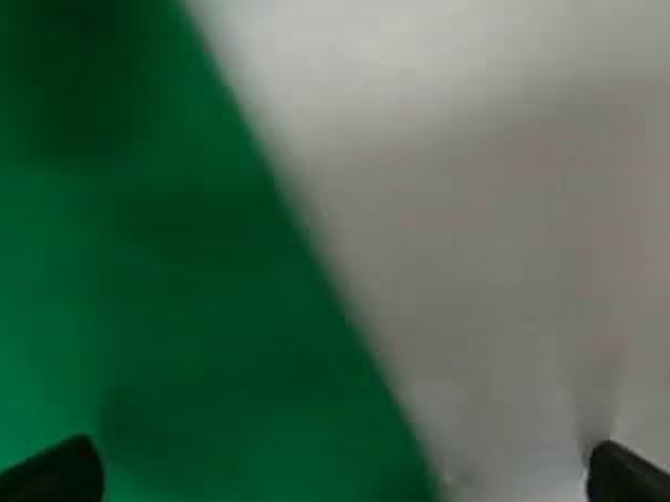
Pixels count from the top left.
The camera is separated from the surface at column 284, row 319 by 13.1 cm.
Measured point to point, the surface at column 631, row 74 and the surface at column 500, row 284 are 3.4 cm apart.
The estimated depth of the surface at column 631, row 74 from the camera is 10.2 cm.
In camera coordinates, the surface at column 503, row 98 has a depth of 10.6 cm.
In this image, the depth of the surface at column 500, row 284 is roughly 12.2 cm.
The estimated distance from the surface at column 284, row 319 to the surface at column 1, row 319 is 4.3 cm.
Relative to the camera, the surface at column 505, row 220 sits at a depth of 11.6 cm.
